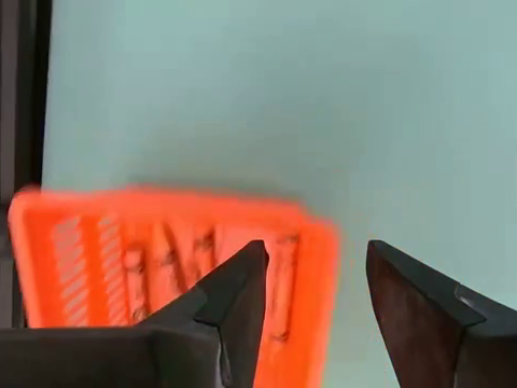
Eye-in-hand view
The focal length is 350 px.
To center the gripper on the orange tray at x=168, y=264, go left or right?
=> left
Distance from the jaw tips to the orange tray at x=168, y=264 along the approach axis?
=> about 5 centimeters
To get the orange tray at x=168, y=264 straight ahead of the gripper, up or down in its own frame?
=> down
